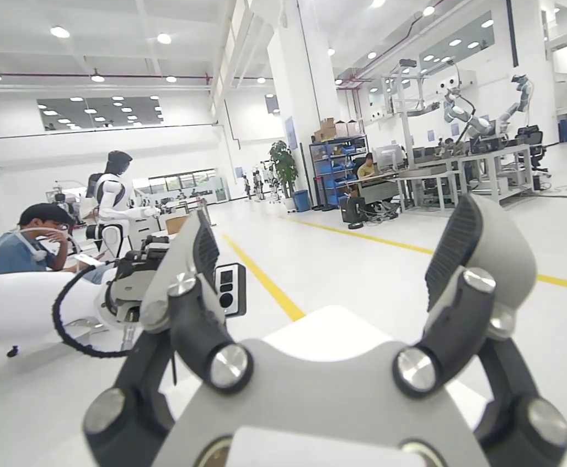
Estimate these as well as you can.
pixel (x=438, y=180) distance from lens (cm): 330.7
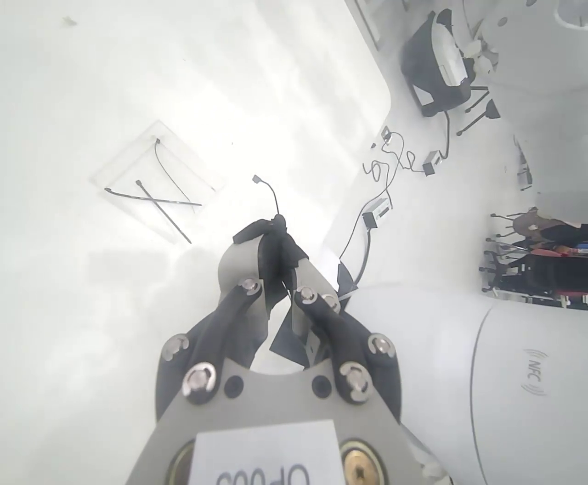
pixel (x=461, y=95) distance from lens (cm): 171.1
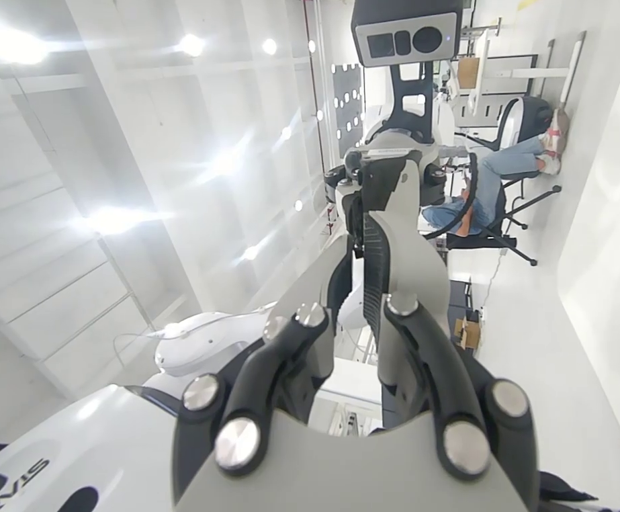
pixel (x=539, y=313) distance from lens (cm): 211.9
